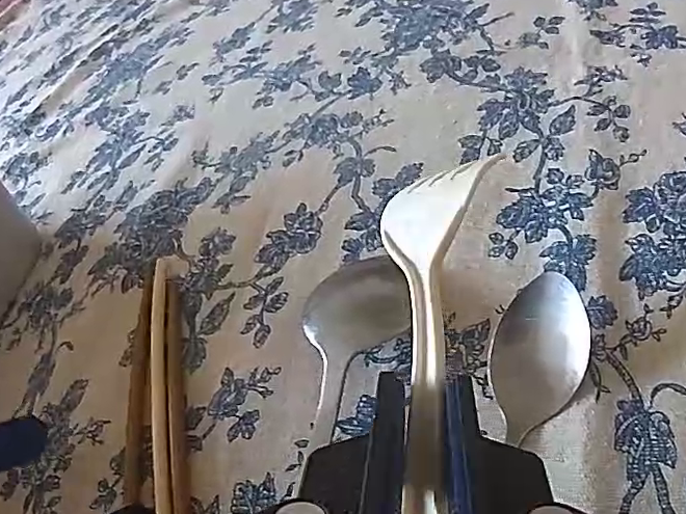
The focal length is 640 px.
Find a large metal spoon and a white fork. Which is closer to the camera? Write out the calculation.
Large metal spoon: pixel (539, 346), depth ≈ 18.2 cm
White fork: pixel (424, 215), depth ≈ 15.4 cm
Compare the depths: 15.4 < 18.2
Answer: white fork
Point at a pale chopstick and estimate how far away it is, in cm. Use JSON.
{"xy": [158, 290], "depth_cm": 24.5}
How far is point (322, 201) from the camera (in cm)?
26.3
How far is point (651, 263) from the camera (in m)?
0.204
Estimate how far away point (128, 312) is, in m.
0.245
